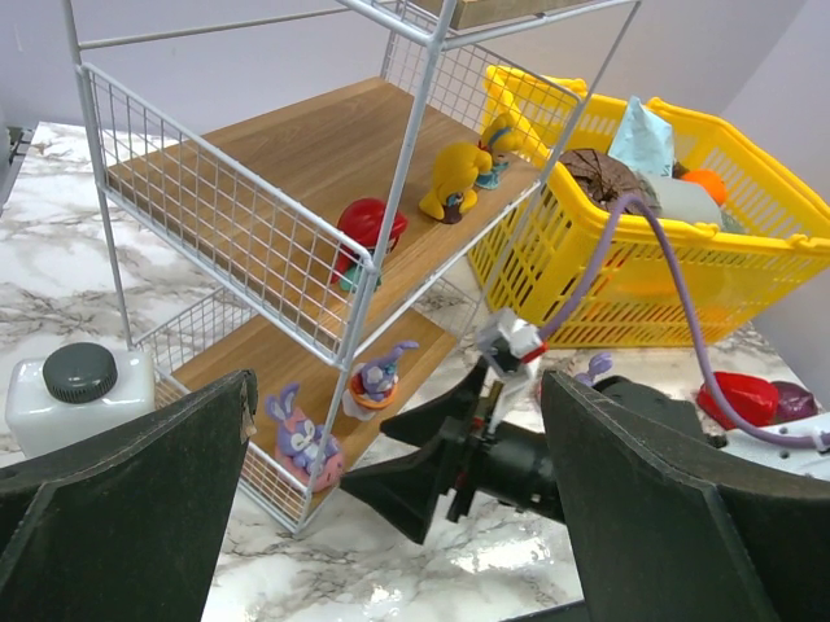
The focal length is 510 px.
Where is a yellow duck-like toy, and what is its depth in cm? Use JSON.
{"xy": [459, 165], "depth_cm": 33.2}
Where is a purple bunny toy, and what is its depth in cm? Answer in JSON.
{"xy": [298, 434], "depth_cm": 43.1}
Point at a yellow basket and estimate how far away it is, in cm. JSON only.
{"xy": [735, 275], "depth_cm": 61.5}
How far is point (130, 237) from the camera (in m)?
0.60
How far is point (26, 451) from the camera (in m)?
0.30
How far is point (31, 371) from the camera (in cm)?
29.5
